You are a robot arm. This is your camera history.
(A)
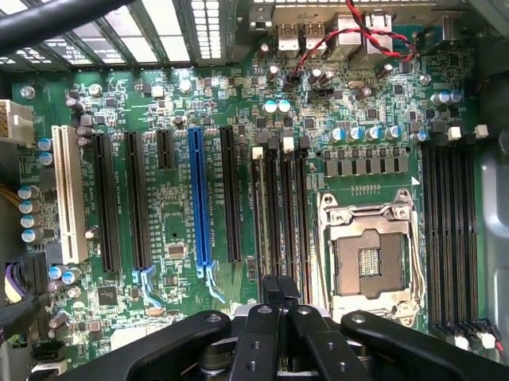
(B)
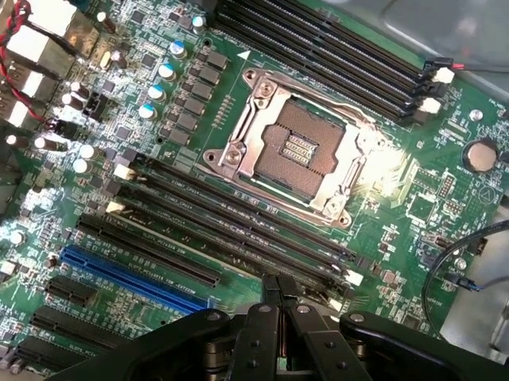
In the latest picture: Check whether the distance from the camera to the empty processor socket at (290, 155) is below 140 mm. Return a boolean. False
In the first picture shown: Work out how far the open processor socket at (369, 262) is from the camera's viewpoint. 225 mm or so.
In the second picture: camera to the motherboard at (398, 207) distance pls Maybe 206 mm.
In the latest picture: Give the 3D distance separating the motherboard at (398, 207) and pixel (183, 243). Close to 140 mm.
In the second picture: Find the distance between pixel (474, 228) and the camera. About 212 mm from the camera.
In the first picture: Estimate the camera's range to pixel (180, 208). Depth: 213 mm.
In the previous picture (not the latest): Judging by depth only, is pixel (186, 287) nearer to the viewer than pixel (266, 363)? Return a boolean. False
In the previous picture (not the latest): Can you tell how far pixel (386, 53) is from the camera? I'd say 191 mm.
